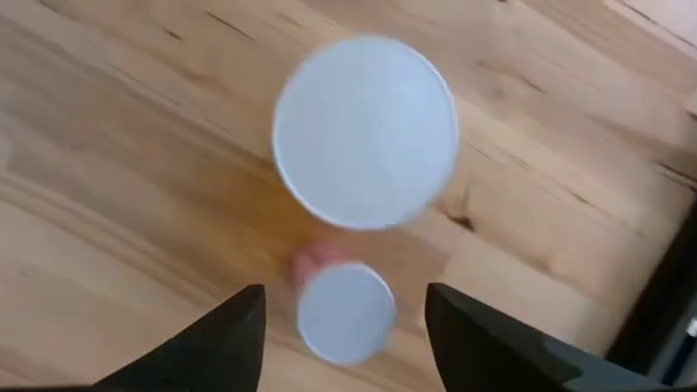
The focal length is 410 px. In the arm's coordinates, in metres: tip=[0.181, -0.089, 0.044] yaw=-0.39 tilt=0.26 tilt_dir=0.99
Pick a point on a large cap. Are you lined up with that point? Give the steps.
Large cap: pixel (365, 131)
Spot straight below the gripper: (351, 297)
Error right in the image ≈ 0.001 m
Error up in the image ≈ 0.043 m
Image right, in the arm's axes = (cos(yaw), sin(yaw)) = (cos(-0.39), sin(-0.39)) = (0.925, -0.380)
Image up, in the arm's axes = (-sin(yaw), cos(yaw)) = (0.380, 0.925)
Move = error right × image right + error up × image up = 0.001 × (0.925, -0.380) + 0.043 × (0.380, 0.925) = (0.017, 0.039) m
Goal = tip + move = (0.181, -0.089) + (0.017, 0.039) = (0.198, -0.050) m
Length of the move = √(0.017² + 0.039²) = 0.043 m
Lined up (within 0.02 m)? 0.043 ≥ 0.02, so no
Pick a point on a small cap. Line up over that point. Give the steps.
Small cap: pixel (345, 313)
Spot straight below the gripper: (351, 297)
Error right in the image ≈ -0.003 m
Error up in the image ≈ -0.004 m
Image right, in the arm's axes = (cos(yaw), sin(yaw)) = (cos(-0.39), sin(-0.39)) = (0.925, -0.380)
Image up, in the arm's axes = (-sin(yaw), cos(yaw)) = (0.380, 0.925)
Move = error right × image right + error up × image up = -0.003 × (0.925, -0.380) + (-0.004) × (0.380, 0.925) = (-0.004, -0.003) m
Goal = tip + move = (0.181, -0.089) + (-0.004, -0.003) = (0.177, -0.092) m
Length of the move = √((-0.004)² + (-0.003)²) = 0.005 m
Already lined up (within 0.02 m)? 0.005 < 0.02, so yes
